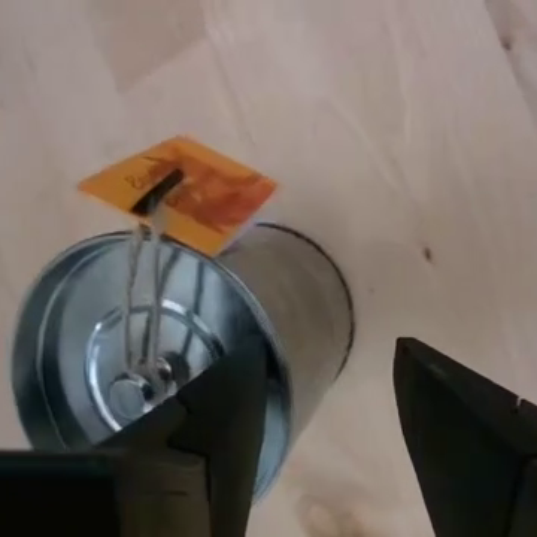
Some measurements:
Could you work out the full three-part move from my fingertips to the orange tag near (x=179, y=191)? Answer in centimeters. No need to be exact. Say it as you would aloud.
Left by four centimetres / up by three centimetres / forward by two centimetres.
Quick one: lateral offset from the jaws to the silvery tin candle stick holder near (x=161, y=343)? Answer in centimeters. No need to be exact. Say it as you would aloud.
Left by four centimetres.
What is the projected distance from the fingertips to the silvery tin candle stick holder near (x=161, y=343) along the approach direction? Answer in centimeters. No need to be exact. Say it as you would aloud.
One centimetre.
